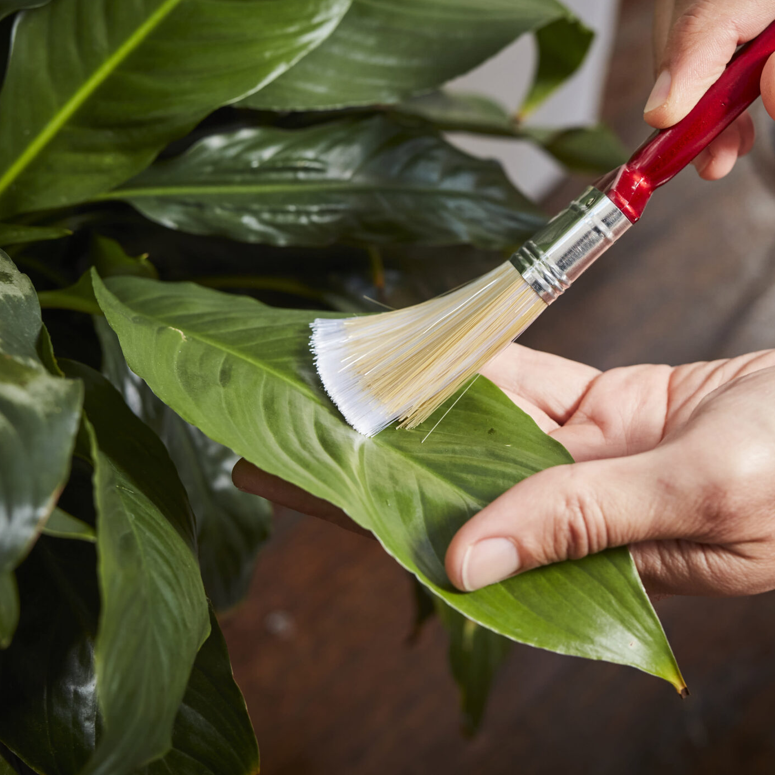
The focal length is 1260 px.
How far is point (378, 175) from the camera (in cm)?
42.2
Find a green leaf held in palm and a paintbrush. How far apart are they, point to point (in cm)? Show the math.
Green leaf held in palm: pixel (388, 468), depth ≈ 33.2 cm
Paintbrush: pixel (572, 240), depth ≈ 34.5 cm
Difference across the image ≈ 7.8 cm
Depth difference = 34.5 − 33.2 = 1.3 cm
Total distance = √(difference across the image² + depth difference²) = √(7.8² + 1.3²) = 7.9 cm
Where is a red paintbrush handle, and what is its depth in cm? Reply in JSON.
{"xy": [753, 61], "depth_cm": 35.9}
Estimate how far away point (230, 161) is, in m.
0.411
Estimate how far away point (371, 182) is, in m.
0.421
